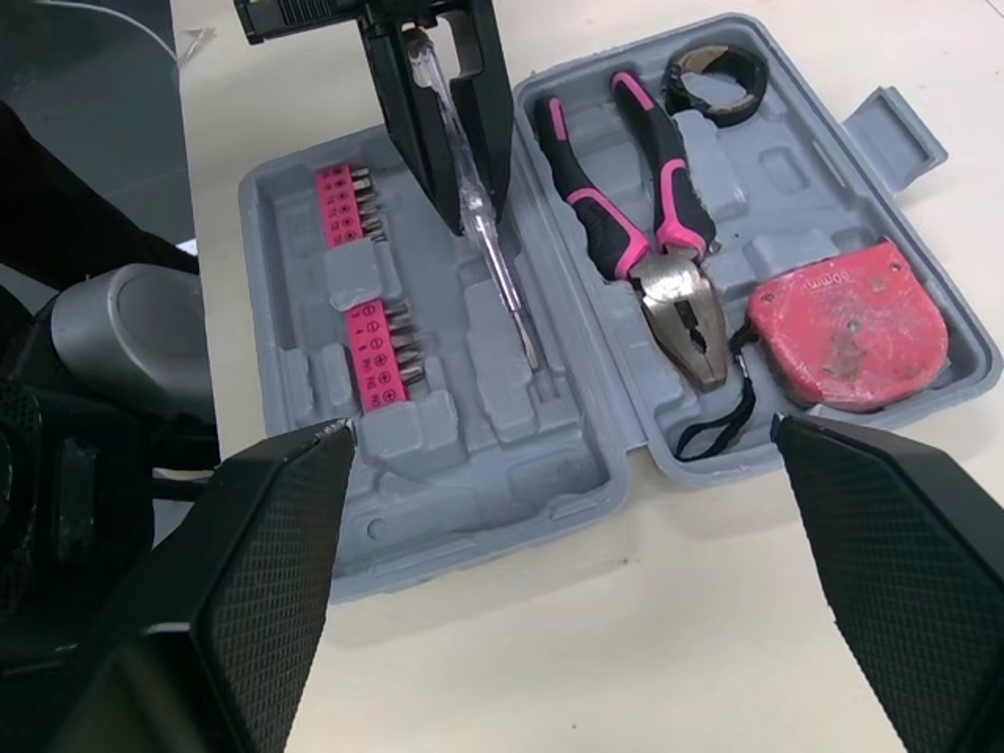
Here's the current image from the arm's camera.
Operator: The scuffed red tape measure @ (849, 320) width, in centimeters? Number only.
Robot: 5.7
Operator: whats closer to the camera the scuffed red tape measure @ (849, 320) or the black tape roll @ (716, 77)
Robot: scuffed red tape measure
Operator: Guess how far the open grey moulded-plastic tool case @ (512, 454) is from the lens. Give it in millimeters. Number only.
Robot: 219
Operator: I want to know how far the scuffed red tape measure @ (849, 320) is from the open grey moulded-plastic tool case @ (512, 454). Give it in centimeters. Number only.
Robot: 12.5
